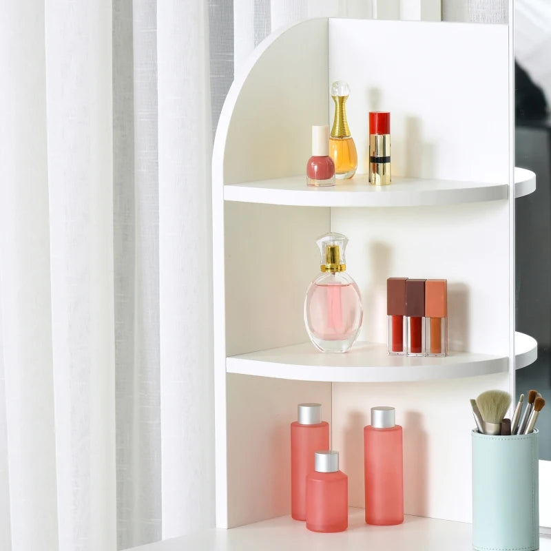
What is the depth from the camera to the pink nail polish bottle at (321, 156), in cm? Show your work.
Edges: (320, 125), (320, 186)
Physical size across the view ~ 6.3 cm
Size in pixels = 186 - 125 = 61 px
Focal length ~ 2350 px
Distance from the camera = focal length * physical size / size in pixels = 2350 * 6.3 / 61 = 242.7 cm
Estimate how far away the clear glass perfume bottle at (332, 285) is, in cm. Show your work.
Edges: (333, 233), (332, 353)
Physical size across the view ~ 12.7 cm
Size in pixels = sqrt((333 - 332)**2 + (353 - 233)**2) = 120 px
Distance from the camera = focal length * physical size / size in pixels = 2350 * 12.7 / 120 = 248.7 cm
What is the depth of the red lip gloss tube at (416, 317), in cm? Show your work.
Edges: (415, 279), (414, 356)
Physical size across the view ~ 8.0 cm
Size in pixels = sqrt((415 - 414)**2 + (356 - 279)**2) = 77 px
Distance from the camera = focal length * physical size / size in pixels = 2350 * 8.0 / 77 = 244.2 cm
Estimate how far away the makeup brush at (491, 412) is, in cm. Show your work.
Edges: (494, 389), (494, 435)
Physical size across the view ~ 4.6 cm
Size in pixels = 435 - 389 = 46 px
Distance from the camera = focal length * physical size / size in pixels = 2350 * 4.6 / 46 = 235.0 cm
